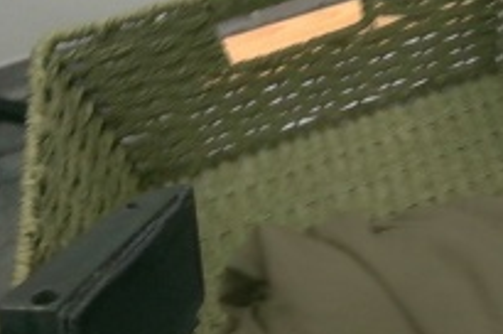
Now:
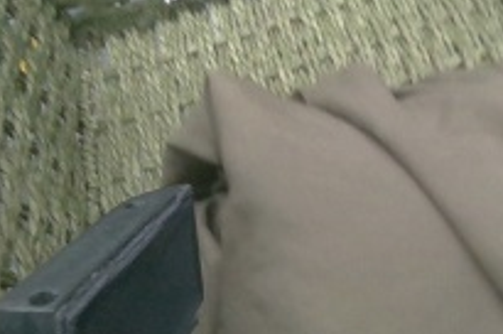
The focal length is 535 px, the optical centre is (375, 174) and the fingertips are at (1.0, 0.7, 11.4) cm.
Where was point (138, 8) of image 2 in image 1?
[189, 161]
